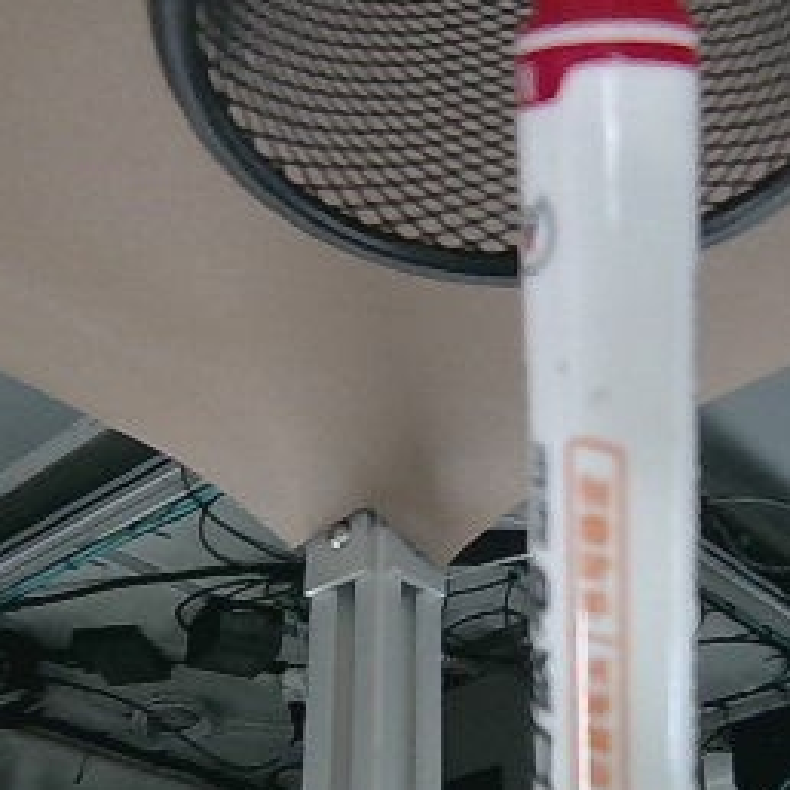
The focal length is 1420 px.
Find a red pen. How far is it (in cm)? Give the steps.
Location: (607, 598)
Endpoints: (534, 626), (696, 626)
Span in the image = 696 - 534 = 162 px
Actual span ≈ 1.3 cm
Distance from the camera = focal length * actual span / span in the image = 1420 * 1.3 / 162 = 11.4 cm
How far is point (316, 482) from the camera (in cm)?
42.2
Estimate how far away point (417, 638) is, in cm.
43.6
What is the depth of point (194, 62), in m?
0.170
